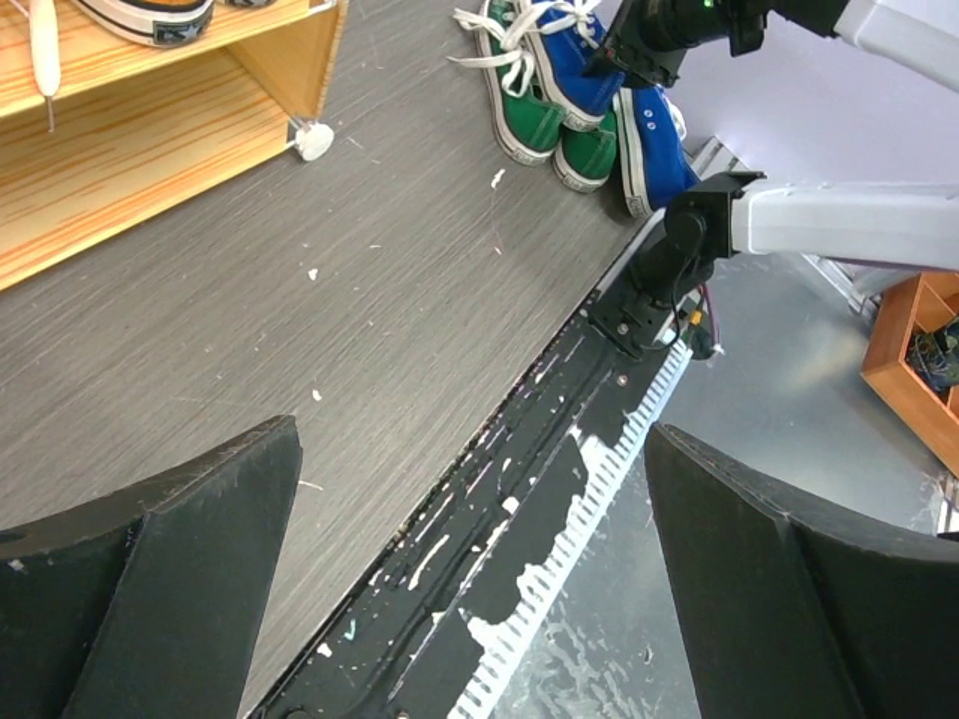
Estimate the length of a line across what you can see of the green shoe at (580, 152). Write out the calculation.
Real size ≈ 6.4 cm
Endpoints: (556, 152), (616, 152)
Apparent size = 616 - 556 = 60 px
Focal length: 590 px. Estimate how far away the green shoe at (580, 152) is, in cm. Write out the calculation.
Distance from the camera = focal length * real size / apparent size = 590 * 6.4 / 60 = 62.9 cm
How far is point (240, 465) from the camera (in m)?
0.109
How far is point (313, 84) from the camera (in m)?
0.465
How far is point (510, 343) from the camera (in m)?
0.544
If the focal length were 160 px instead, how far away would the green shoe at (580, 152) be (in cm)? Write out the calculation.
Distance from the camera = focal length * real size / apparent size = 160 * 6.4 / 60 = 17.1 cm
